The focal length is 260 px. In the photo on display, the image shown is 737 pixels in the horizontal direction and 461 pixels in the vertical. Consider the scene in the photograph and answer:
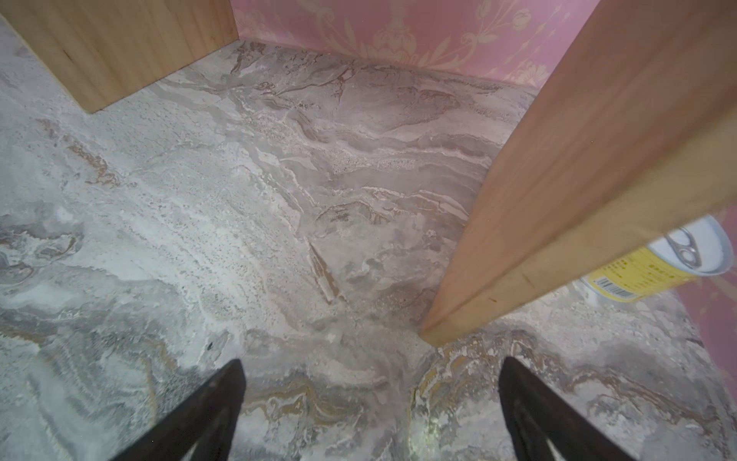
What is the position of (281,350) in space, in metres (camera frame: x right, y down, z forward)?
(-0.061, 0.080, 0.176)

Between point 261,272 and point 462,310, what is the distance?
0.487 feet

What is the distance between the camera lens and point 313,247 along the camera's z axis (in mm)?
216

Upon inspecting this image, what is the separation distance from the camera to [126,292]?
0.598 feet

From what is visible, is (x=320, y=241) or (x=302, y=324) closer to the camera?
(x=302, y=324)

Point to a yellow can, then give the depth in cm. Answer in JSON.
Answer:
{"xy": [646, 271], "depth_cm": 19.2}

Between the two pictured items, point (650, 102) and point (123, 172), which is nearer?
point (650, 102)

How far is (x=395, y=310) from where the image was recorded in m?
0.20

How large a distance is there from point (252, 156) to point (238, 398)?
0.710 ft

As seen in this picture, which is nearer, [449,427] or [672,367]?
[449,427]

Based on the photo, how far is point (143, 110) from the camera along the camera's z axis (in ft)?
0.89

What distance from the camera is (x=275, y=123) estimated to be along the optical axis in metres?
0.28

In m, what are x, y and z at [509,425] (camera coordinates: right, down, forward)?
(0.047, 0.063, 0.087)

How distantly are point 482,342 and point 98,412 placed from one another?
245mm

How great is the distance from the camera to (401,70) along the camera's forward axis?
0.37 meters

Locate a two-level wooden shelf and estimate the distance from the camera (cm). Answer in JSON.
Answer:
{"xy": [578, 179], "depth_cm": 7.9}

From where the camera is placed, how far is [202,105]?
286 millimetres

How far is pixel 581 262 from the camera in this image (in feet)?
0.24

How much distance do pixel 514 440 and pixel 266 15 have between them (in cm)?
47.1
